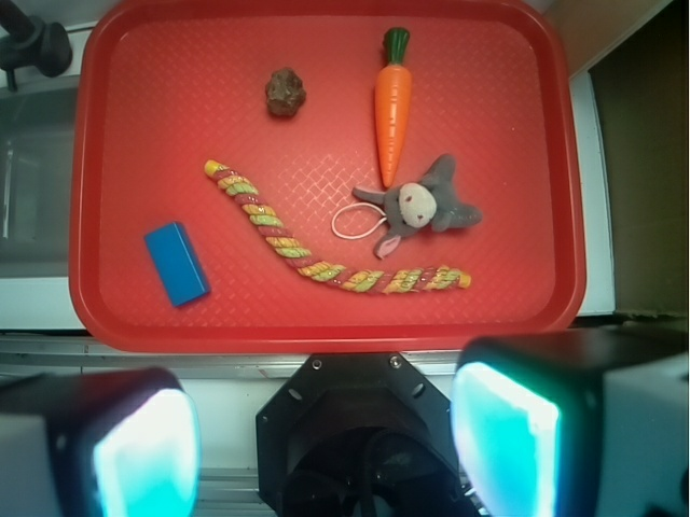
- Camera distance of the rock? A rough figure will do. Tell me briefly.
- From the lens, the rock is about 11 inches away.
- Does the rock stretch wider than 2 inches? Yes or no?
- No.
